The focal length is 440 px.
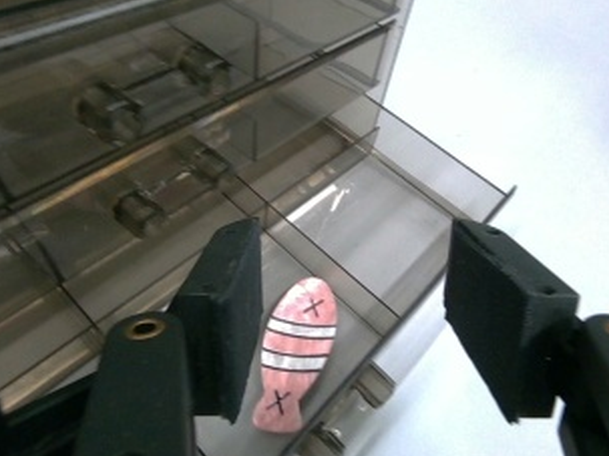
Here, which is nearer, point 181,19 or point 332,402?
point 181,19

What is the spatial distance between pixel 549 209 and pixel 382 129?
0.314 feet

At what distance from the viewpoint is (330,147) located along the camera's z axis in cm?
22.0

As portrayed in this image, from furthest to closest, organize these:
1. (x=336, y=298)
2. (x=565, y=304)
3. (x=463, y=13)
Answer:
1. (x=463, y=13)
2. (x=336, y=298)
3. (x=565, y=304)

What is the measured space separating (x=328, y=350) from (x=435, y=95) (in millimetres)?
185

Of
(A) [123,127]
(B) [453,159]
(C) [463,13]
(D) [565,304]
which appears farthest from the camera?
(C) [463,13]

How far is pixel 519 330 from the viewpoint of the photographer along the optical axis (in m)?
0.070

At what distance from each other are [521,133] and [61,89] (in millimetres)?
245

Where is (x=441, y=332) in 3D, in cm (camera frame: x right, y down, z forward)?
(5.3, 4.1, 16.8)

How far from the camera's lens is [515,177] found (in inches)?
9.02

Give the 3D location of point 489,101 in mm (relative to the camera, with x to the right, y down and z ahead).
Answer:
(117, -80, 270)

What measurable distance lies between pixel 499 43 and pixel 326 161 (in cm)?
20.2

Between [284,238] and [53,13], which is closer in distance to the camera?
[53,13]

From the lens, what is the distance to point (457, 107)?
0.860ft

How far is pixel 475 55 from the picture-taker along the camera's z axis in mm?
303

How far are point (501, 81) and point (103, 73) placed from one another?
0.270 metres

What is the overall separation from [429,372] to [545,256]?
0.087m

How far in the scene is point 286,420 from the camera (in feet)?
0.438

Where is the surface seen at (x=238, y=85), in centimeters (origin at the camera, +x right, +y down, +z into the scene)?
(-1.9, -4.1, 12.6)

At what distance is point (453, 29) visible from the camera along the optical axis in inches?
12.74

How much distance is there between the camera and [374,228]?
194 millimetres

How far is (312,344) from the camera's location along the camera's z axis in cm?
15.1

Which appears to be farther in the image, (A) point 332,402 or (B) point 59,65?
(A) point 332,402
